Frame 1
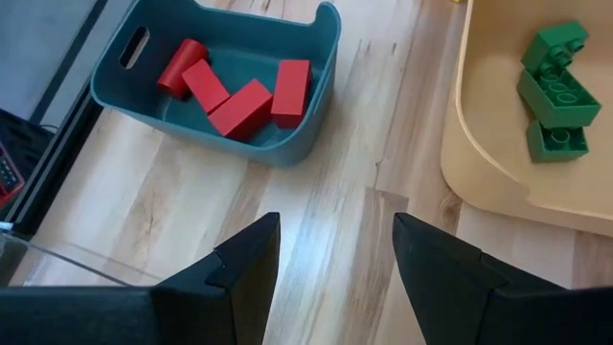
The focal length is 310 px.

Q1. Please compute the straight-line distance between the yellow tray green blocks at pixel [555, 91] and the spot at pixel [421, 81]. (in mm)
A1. 109 mm

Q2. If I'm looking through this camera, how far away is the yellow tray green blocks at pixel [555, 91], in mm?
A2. 244 mm

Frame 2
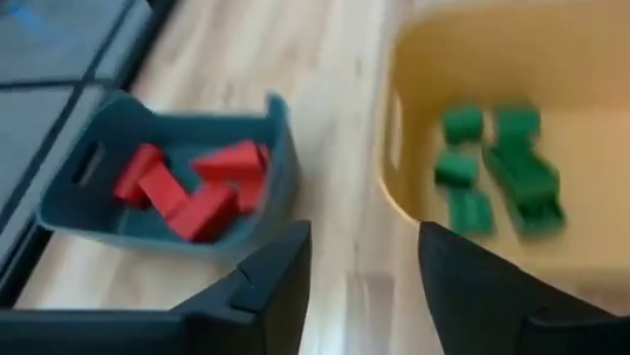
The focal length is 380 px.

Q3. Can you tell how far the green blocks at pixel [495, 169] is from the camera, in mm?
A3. 304 mm

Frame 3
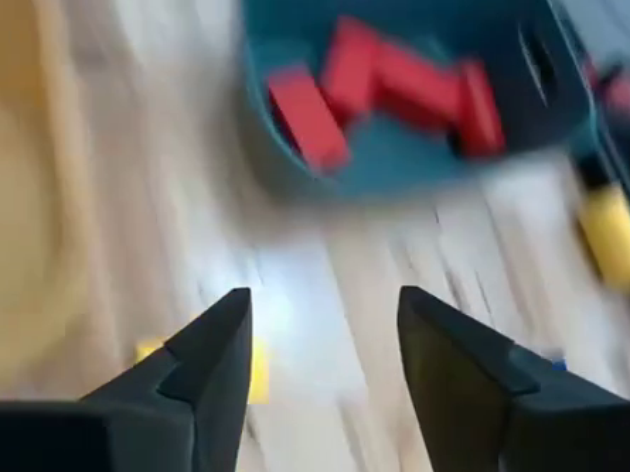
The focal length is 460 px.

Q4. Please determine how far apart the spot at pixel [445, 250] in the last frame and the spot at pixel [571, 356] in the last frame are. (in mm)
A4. 111 mm

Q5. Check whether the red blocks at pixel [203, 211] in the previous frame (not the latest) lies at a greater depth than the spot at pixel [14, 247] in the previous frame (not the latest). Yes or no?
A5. No

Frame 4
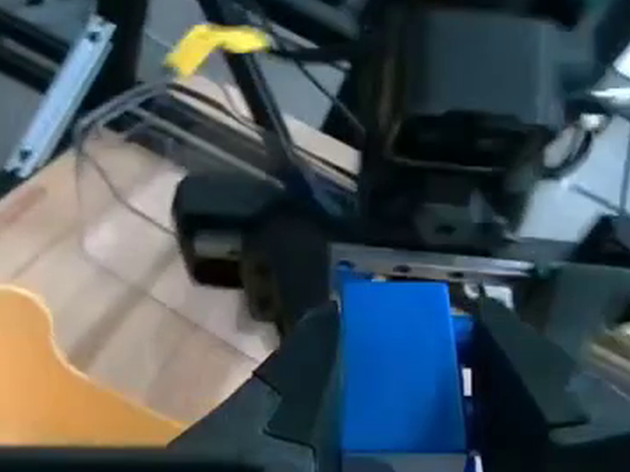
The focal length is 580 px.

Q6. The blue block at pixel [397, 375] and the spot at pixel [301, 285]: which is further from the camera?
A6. The spot at pixel [301, 285]

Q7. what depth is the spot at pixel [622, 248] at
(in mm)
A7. 194 mm

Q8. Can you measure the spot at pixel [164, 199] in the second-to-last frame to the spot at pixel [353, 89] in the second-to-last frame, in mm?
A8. 136 mm

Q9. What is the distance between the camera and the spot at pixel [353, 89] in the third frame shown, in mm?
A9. 294 mm

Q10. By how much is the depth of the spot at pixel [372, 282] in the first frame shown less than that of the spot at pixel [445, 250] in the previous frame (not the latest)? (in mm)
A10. 59 mm

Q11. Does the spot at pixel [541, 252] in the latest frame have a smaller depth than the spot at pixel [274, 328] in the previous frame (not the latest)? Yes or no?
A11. Yes

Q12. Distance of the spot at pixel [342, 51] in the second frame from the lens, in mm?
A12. 443 mm

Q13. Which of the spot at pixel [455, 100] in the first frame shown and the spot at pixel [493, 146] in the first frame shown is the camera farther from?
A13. The spot at pixel [493, 146] in the first frame shown

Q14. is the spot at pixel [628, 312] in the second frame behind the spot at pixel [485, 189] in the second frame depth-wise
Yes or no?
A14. No

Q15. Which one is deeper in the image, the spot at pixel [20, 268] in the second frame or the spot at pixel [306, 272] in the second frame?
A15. The spot at pixel [20, 268] in the second frame

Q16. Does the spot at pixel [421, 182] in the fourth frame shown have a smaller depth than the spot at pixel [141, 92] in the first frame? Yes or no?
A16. Yes

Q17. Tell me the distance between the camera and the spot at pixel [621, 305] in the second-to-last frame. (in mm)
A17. 351 mm

